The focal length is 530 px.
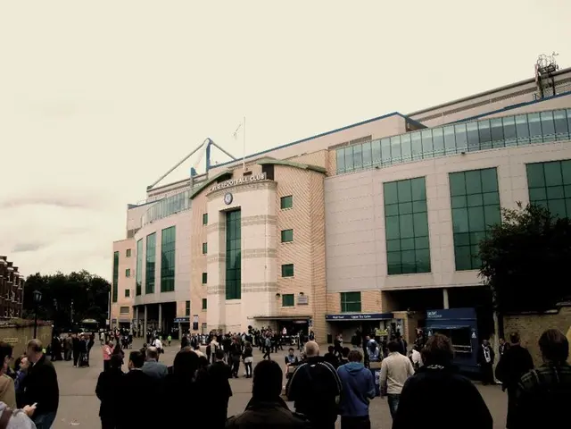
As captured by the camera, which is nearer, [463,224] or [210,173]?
[463,224]

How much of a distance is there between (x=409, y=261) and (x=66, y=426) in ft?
125

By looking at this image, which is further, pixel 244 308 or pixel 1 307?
pixel 1 307

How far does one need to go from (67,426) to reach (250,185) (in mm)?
43376

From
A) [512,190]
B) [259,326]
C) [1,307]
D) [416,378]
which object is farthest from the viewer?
[1,307]

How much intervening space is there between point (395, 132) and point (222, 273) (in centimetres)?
2356

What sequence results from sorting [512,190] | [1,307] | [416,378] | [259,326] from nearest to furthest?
[416,378] < [512,190] < [259,326] < [1,307]

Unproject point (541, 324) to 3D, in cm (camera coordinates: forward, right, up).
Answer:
(2050, 993, -428)

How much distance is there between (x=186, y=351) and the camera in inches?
243

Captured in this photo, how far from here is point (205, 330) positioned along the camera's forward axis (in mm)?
58219

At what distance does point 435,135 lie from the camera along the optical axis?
4688 centimetres

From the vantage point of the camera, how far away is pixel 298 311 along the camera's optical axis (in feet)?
165

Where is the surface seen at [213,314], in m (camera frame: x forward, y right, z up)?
(56.09, -7.64, -10.58)

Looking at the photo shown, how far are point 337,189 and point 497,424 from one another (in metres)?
41.1

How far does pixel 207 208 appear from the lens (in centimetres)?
6125

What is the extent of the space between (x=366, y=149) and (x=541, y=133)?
49.6 feet

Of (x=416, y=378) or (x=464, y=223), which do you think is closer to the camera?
(x=416, y=378)

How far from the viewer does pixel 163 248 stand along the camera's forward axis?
72.2m

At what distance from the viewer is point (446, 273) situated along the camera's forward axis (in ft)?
147

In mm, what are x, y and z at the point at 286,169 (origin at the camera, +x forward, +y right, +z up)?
(53688, 136, 4586)

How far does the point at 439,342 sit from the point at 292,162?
161 ft

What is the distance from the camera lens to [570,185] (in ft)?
137

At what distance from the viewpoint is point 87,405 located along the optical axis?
15.4 metres
